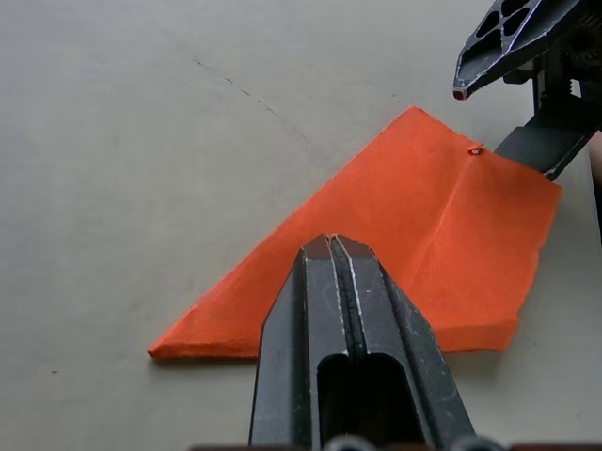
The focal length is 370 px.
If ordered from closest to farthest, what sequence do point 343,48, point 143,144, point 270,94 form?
point 143,144 < point 270,94 < point 343,48

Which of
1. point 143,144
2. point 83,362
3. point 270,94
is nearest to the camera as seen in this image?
point 83,362

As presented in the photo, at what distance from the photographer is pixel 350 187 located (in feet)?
0.410

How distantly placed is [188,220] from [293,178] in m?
0.038

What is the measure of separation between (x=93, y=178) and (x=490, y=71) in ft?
0.414

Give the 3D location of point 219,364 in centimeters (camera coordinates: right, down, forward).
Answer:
(-1.7, 3.0, 8.0)

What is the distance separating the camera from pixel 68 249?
81 millimetres

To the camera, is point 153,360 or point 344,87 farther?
point 344,87

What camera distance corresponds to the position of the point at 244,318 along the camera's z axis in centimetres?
8.5

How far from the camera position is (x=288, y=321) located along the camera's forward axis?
0.066 metres

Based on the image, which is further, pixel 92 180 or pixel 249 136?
pixel 249 136

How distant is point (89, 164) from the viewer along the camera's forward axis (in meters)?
0.092

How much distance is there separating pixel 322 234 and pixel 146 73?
7.4cm

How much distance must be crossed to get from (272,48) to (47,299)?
0.395ft

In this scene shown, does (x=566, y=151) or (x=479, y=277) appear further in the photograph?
(x=566, y=151)

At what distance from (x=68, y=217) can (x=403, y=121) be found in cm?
12.5

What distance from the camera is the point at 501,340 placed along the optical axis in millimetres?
106

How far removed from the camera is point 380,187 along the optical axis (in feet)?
0.425

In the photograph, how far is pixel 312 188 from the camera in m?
0.119

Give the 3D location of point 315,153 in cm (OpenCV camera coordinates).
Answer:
(0.5, -2.4, 12.9)

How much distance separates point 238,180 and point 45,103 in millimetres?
53

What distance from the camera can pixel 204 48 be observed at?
5.22 inches

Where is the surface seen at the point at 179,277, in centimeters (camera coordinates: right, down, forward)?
(-2.9, 1.3, 8.8)
